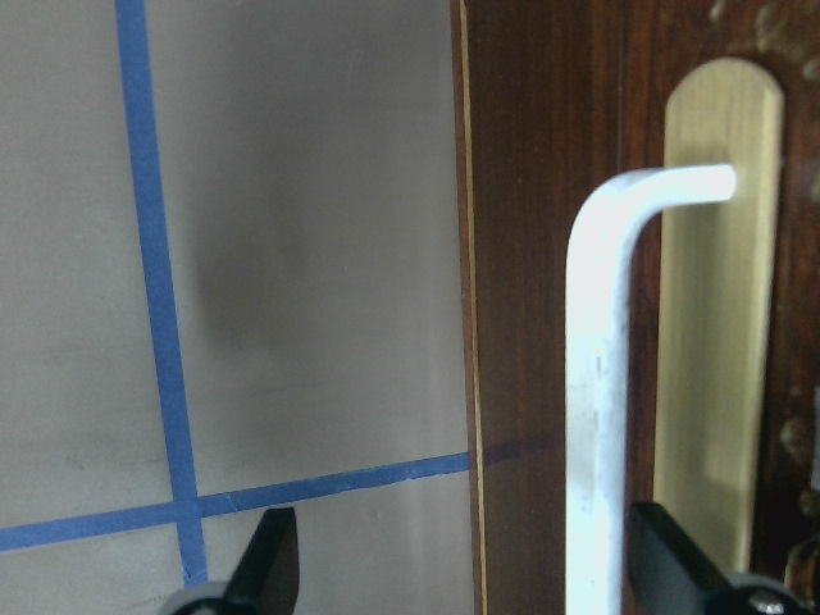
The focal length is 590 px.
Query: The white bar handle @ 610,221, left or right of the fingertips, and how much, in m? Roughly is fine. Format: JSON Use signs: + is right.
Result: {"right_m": 0.03}
